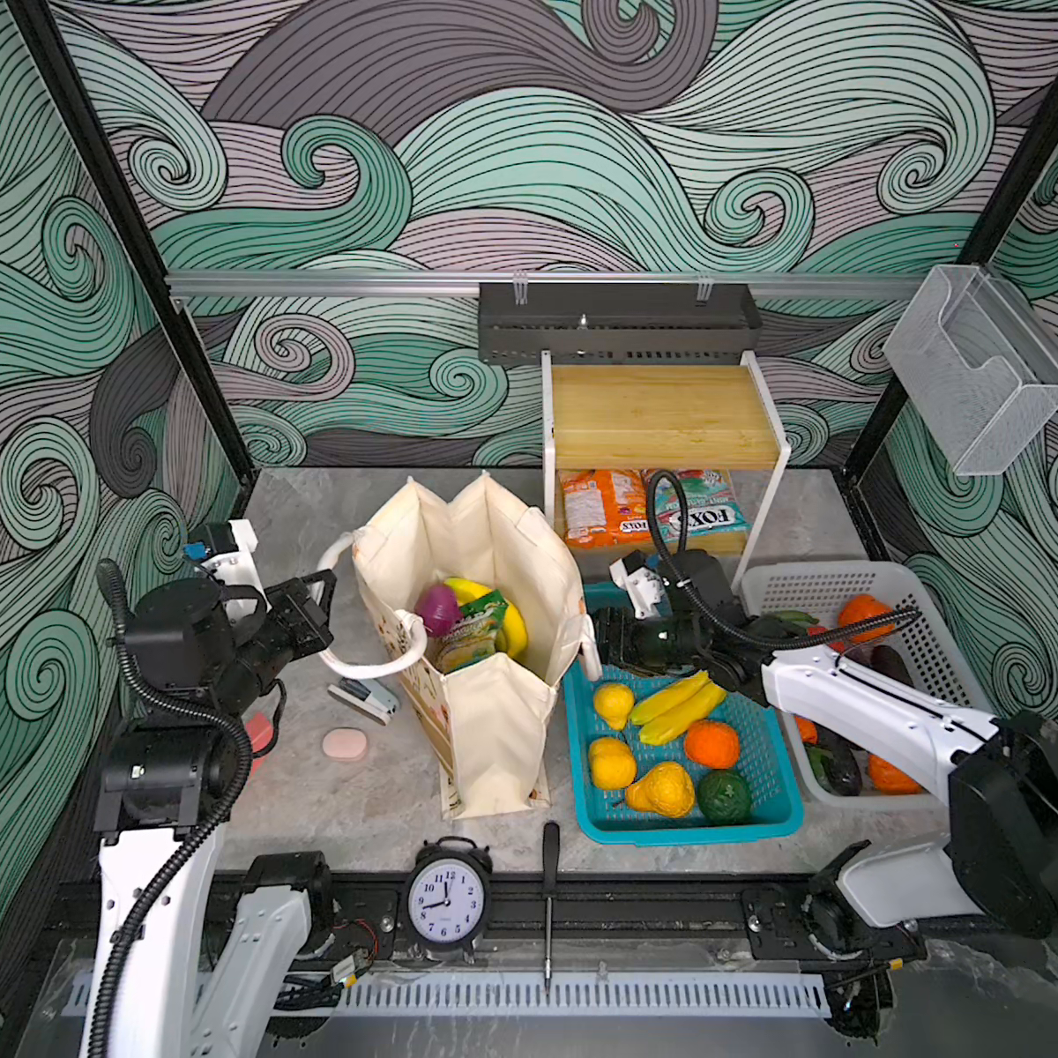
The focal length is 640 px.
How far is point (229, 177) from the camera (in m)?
0.87
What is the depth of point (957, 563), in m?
1.00
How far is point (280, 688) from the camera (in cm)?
58.0
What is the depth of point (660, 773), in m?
0.81
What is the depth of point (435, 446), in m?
1.23
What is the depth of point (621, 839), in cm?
71.9
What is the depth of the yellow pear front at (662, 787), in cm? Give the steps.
Real span ≈ 8.2 cm
Edges: (629, 781), (695, 793)
Apparent span = sqrt((695 - 629)^2 + (793 - 781)^2) = 67 px
Depth = focal length * real span / apparent span = 640 * 8.2 / 67 = 78.3 cm
